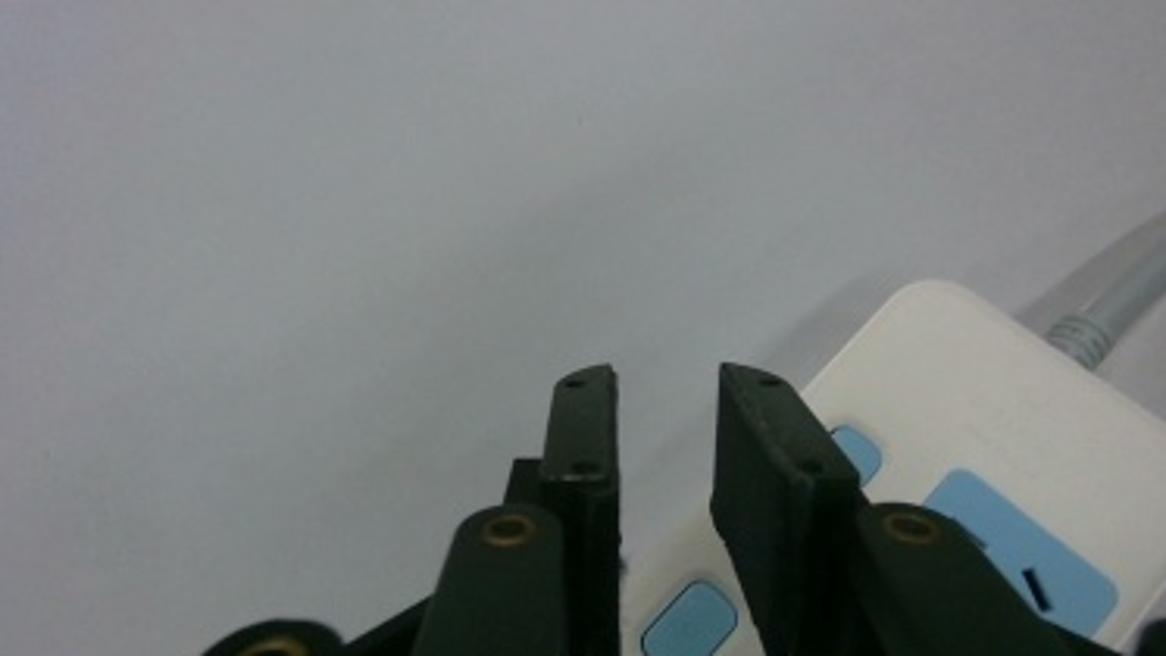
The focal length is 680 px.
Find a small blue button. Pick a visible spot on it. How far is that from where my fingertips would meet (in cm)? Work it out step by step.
Where the fingertips would meet: at (670, 420), depth ≈ 11.4 cm
Small blue button: at (689, 626), depth ≈ 12.5 cm
Ahead = object depth - fingertip depth = 12.5 - 11.4 = 1.1 cm
Right of the fingertips ≈ 0.4 cm
Down from the fingertips ≈ 3.9 cm
Straight-line distance = √(ahead² + right² + down²) = √(1.1² + 0.4² + 3.9²) = 4.1 cm
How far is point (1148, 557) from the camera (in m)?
0.122
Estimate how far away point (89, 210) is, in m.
0.219
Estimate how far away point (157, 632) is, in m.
0.167
